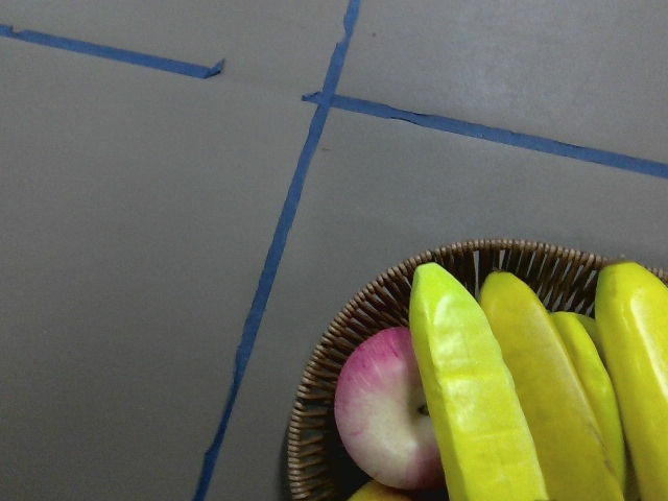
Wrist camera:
Question: In this photo, does the point at column 214, row 449 lie less than 29 inches from the point the shot was taken from? Yes or no?
Answer: yes

Question: Is the point at column 391, row 434 nearer the camera than the point at column 219, row 233 is? Yes or no?
Answer: yes

Question: Not the pixel distance, the real one: how far is the point at column 559, row 229 from the point at column 375, row 224 (inches)? No need to be exact.
Answer: 5 inches

Question: What's the distance from my viewpoint to the point at column 400, row 64 (inches)? No need to be exact.
Answer: 14 inches

Question: please estimate depth for the point at column 405, row 323
Measure in inches. No need to be exact.
Answer: 11 inches

Question: Could you estimate how far the point at column 375, row 224 is from the camera (inches)? No need to be exact.
Answer: 13 inches

Question: The point at column 559, row 229 is how far from the camera (inches)? No need to be exact.
Answer: 12 inches

Question: Please give distance of the point at column 391, row 434 from the point at column 219, row 233. Measure in inches. No need to be exact.
Answer: 7 inches

